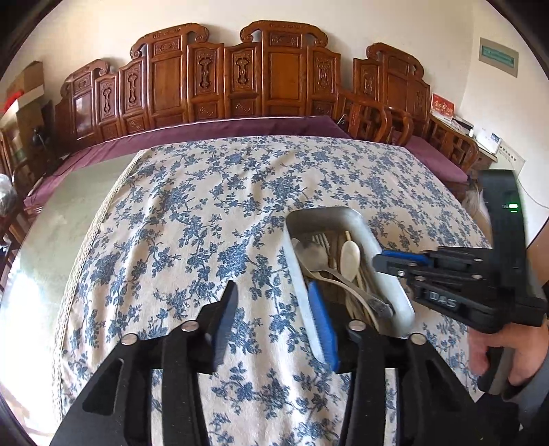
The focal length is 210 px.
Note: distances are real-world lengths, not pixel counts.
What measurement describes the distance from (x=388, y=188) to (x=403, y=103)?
48.44 inches

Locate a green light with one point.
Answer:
(513, 206)

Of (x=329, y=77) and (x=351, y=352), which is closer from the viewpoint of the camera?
(x=351, y=352)

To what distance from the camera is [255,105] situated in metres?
1.080

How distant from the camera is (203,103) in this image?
102.5 centimetres

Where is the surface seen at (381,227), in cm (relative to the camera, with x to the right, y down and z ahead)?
(20.7, -1.1, 37.0)

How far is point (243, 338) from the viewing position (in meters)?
0.227

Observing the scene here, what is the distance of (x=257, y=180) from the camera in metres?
0.441

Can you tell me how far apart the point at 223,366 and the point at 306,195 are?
33.9 centimetres

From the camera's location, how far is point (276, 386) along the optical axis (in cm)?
19.1

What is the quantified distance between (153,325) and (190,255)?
4.80 inches

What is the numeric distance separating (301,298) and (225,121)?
43.19 inches

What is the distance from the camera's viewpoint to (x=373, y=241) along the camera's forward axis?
0.278 meters

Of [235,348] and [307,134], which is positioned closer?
[235,348]

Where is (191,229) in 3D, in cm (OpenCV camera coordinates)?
(-14.1, -0.8, 34.5)

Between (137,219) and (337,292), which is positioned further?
(137,219)

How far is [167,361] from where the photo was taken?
60 mm

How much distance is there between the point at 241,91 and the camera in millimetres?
1020
